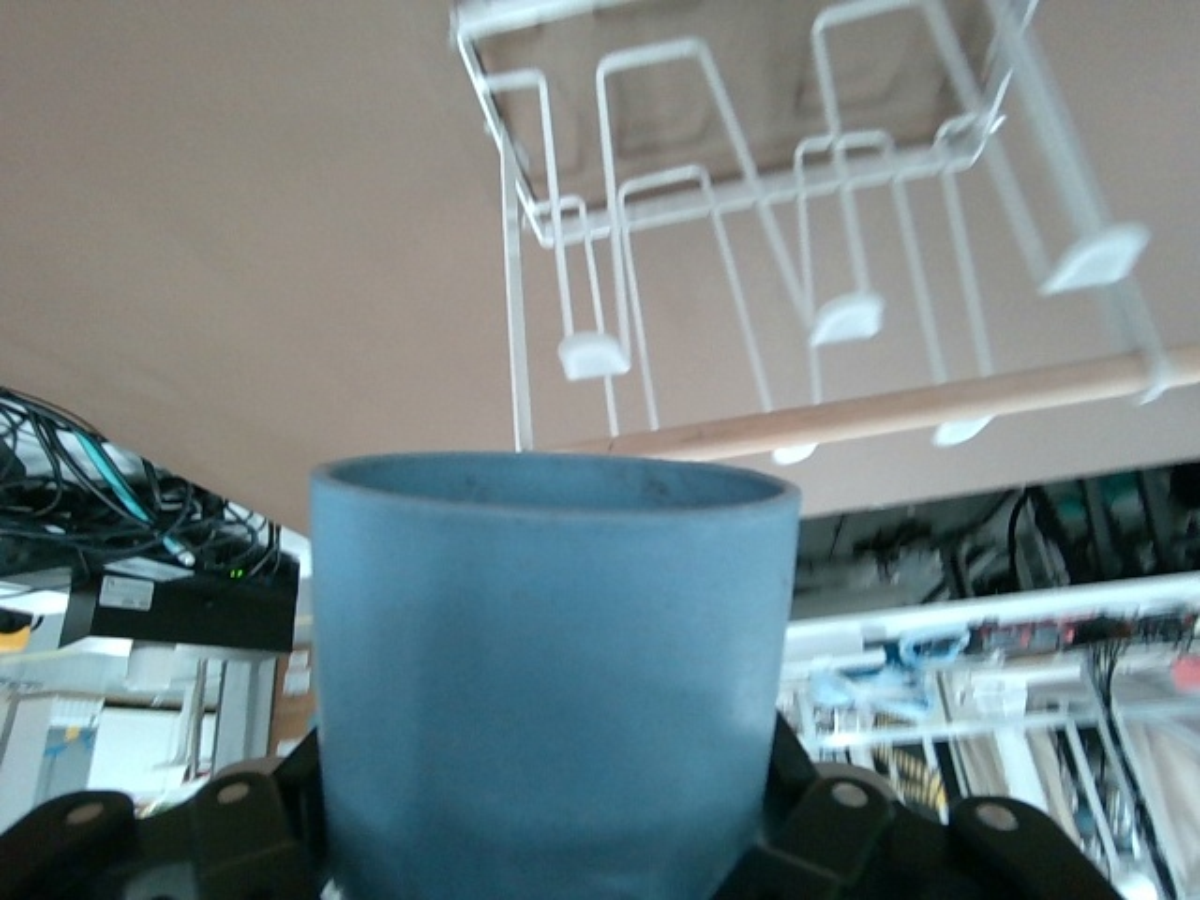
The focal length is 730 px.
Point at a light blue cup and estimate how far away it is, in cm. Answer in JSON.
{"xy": [552, 629], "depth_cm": 8.6}
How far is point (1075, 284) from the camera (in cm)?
21.2
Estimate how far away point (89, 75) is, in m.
0.291
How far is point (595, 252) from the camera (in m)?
0.419
